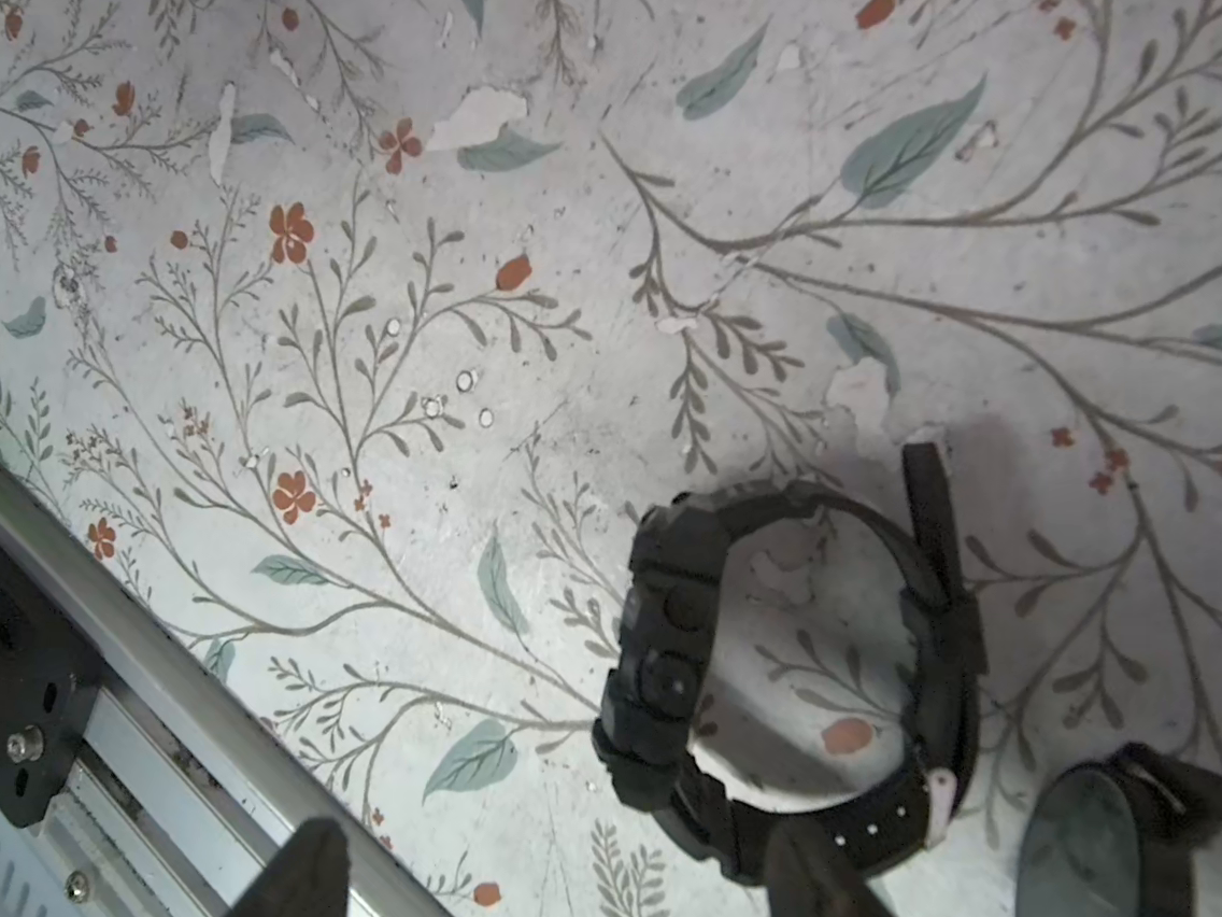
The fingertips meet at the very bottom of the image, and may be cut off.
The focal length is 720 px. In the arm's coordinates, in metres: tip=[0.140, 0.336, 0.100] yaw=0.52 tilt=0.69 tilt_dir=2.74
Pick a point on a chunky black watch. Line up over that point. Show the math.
Chunky black watch: pixel (892, 819)
Spot straight below the gripper: (656, 772)
Error right in the picture ≈ 0.037 m
Error up in the picture ≈ -0.011 m
Picture right, in the arm's axes = (cos(yaw), sin(yaw)) = (cos(0.52), sin(0.52)) = (0.868, 0.497)
Picture up, in the arm's axes = (-sin(yaw), cos(yaw)) = (-0.497, 0.868)
Move = error right × picture right + error up × picture up = 0.037 × (0.868, 0.497) + (-0.011) × (-0.497, 0.868) = (0.038, 0.009) m
Target = tip + move = (0.140, 0.336) + (0.038, 0.009) = (0.178, 0.345) m
Distance to move = √(0.038² + 0.009²) = 0.039 m
Already lined up (within 0.02 m)? 0.039 ≥ 0.02, so no
